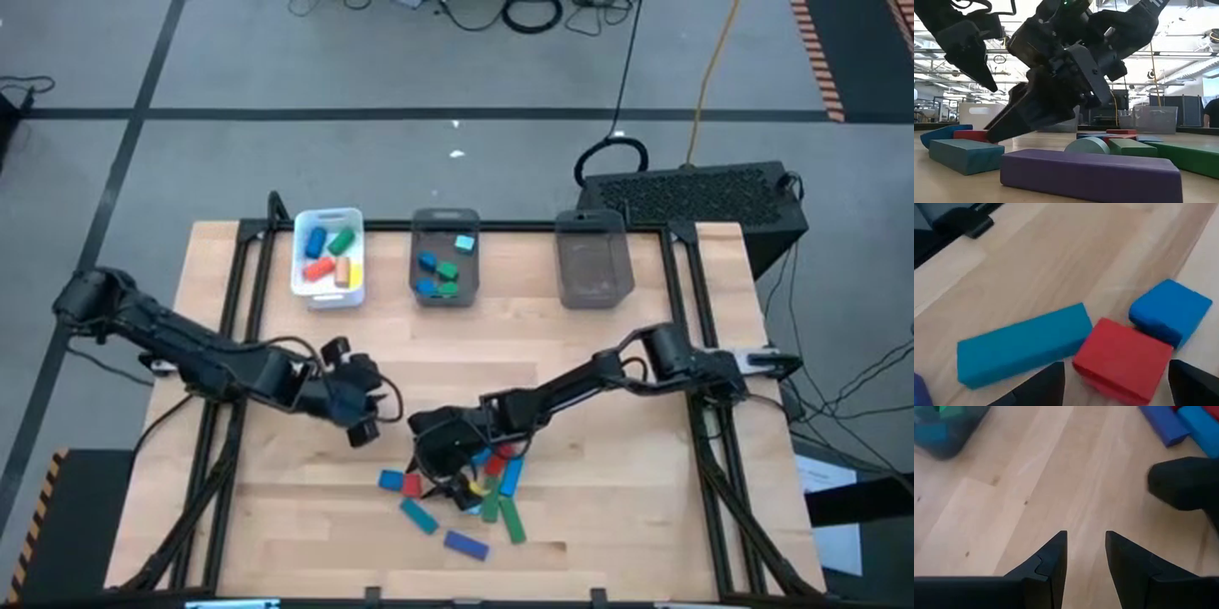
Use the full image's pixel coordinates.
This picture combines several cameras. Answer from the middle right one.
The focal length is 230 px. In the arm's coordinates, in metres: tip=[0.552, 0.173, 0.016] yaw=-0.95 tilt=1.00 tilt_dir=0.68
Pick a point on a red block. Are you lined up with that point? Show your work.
Red block: at (1121, 362)
Spot straight below the gripper: (1114, 370)
Error right in the picture ≈ 0.003 m
Error up in the picture ≈ 0.000 m
Picture right, in the arm's axes = (cos(yaw), sin(yaw)) = (cos(-0.95), sin(-0.95)) = (0.582, -0.813)
Picture up, in the arm's axes = (-sin(yaw), cos(yaw)) = (0.813, 0.582)
Move = error right × picture right + error up × picture up = 0.003 × (0.582, -0.813) + 0.000 × (0.813, 0.582) = (0.002, -0.002) m
Goal = tip + move = (0.552, 0.173) + (0.002, -0.002) = (0.554, 0.171) m
Distance to move = √(0.002² + (-0.002)²) = 0.003 m
Lined up (within 0.02 m)? 0.003 < 0.02, so yes
